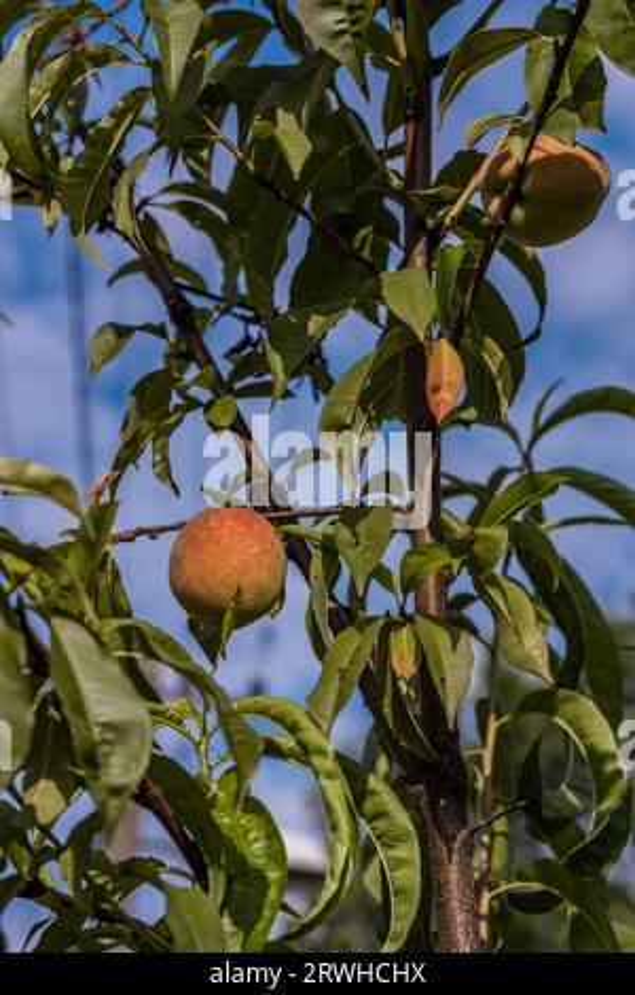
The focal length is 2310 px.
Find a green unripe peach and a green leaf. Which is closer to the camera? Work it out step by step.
Green unripe peach: pixel (549, 191), depth ~ 118.1 cm
Green leaf: pixel (331, 801), depth ~ 104.8 cm
Compare the depths: 104.8 < 118.1
Answer: green leaf
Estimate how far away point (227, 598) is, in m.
1.150
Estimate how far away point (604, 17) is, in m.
1.115
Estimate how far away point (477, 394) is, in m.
1.293
